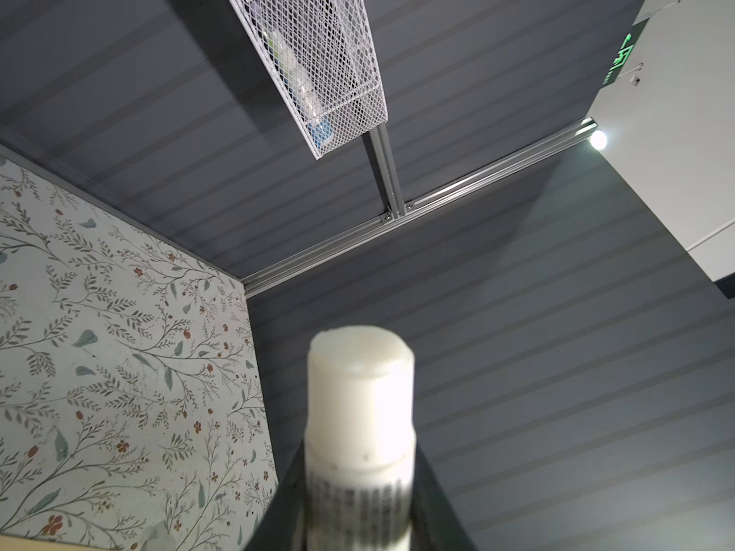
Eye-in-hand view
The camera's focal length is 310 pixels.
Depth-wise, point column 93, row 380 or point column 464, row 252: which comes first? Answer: Point column 93, row 380.
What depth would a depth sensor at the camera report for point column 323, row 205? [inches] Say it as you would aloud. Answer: Twenty-eight inches.
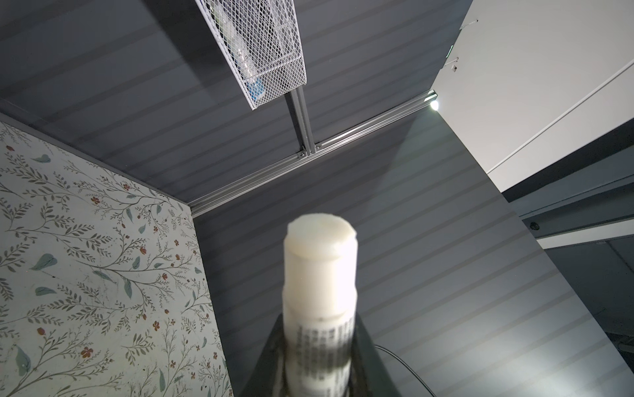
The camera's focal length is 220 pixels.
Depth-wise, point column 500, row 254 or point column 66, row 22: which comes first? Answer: Point column 66, row 22.
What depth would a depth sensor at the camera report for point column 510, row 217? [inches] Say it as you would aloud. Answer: Twenty-six inches.
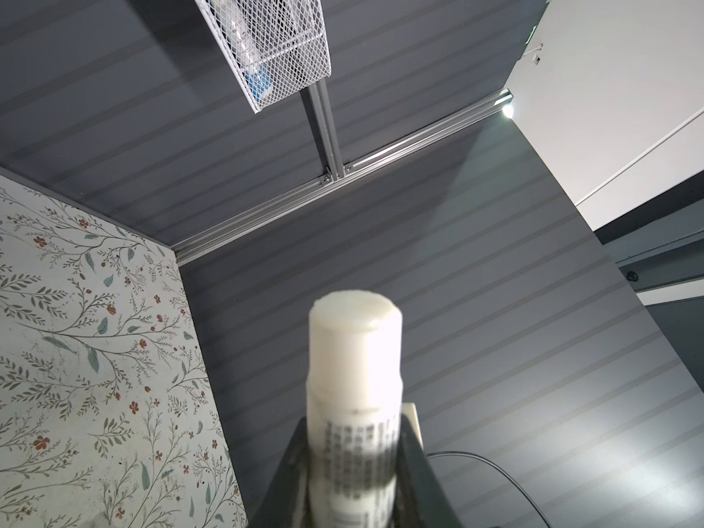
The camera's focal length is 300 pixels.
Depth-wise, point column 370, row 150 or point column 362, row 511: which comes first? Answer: Point column 362, row 511.
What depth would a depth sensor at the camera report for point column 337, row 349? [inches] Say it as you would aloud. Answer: Three inches.
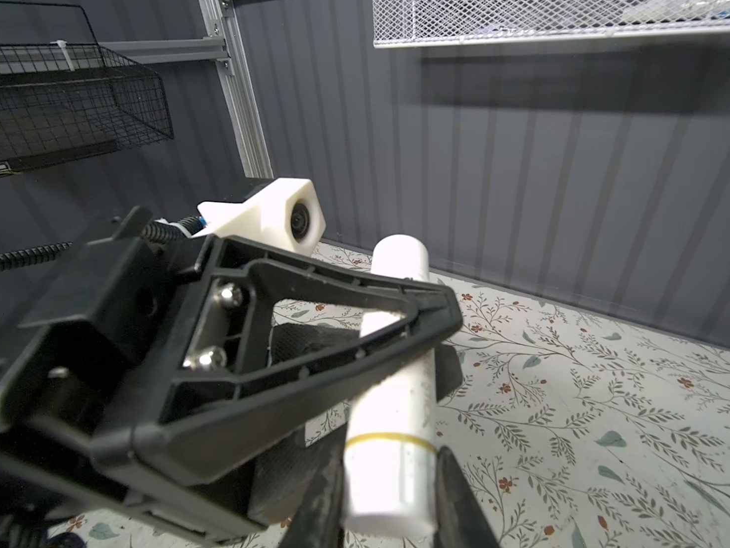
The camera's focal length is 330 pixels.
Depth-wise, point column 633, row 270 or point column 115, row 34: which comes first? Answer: Point column 633, row 270.
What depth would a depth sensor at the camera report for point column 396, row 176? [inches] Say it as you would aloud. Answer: Twenty-five inches.
